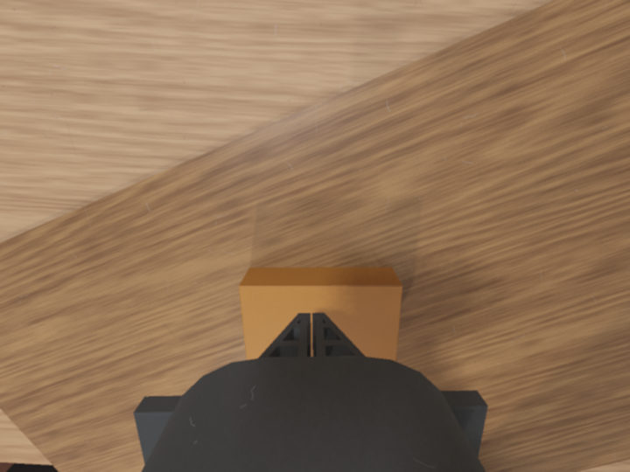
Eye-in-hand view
Along the viewing axis, pixel <555, 259> lies beyond pixel <94, 57> by 27 mm.
Along the camera's viewing axis, the block seen at <330, 293> is 159 mm out.
The depth of pixel <189, 315> is 195 mm.
